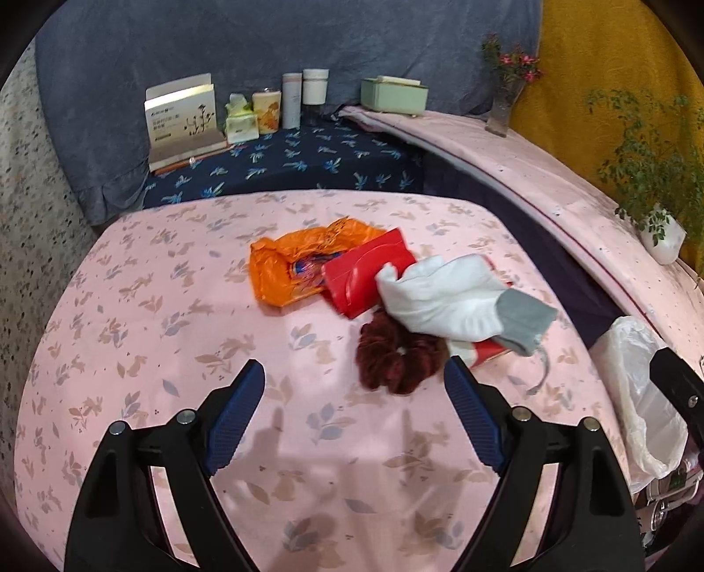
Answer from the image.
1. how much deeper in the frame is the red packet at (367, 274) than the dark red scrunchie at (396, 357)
49 mm
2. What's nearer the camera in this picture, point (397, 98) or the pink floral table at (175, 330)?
the pink floral table at (175, 330)
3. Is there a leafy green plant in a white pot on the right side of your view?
Yes, there is.
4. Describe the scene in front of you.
A small pile of things, including a crinkled orange wrapper, a red item, a white and grey cloth-like item and a dark red scrunchie, sits on a pink surface with a leaf pattern. Behind it, a box and several containers stand on a dark blue patterned cloth in front of a grey-blue drape. Plants and a white plastic bag are on the right, and my two gripper fingers reach in from the bottom.
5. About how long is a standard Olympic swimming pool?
A standard Olympic swimming pool is 50 metres long.
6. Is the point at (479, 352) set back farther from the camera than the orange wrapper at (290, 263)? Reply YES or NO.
NO
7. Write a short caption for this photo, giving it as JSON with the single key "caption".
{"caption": "A robot gripper reaching toward a small pile of household items on a pink leaf-patterned surface"}
